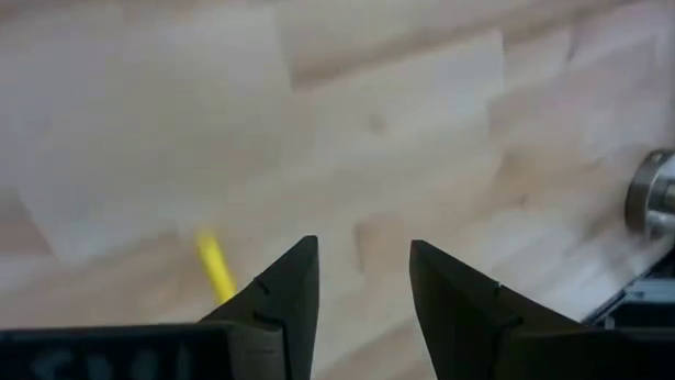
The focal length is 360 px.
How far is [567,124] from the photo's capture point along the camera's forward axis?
0.30 metres

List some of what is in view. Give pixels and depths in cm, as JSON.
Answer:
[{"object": "yellow marker", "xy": [214, 265], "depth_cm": 18.2}]

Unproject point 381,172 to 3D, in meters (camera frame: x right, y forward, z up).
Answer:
(0.027, 0.223, 0.011)

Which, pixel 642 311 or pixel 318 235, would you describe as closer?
pixel 318 235

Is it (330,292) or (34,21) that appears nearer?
(34,21)

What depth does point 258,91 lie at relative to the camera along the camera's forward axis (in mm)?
179

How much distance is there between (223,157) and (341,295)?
0.12 meters

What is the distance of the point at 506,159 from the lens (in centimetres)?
27.3

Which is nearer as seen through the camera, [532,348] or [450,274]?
[532,348]

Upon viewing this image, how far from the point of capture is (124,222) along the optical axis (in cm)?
16.5

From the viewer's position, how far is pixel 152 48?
154 millimetres

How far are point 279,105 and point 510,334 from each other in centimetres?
15.6

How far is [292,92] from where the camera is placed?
187 millimetres

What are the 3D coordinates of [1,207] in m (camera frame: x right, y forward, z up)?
(-0.137, 0.143, -0.007)

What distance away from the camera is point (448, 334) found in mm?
79

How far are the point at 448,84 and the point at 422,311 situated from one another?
0.18m

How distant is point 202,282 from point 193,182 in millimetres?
55

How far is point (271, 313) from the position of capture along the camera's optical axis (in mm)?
62
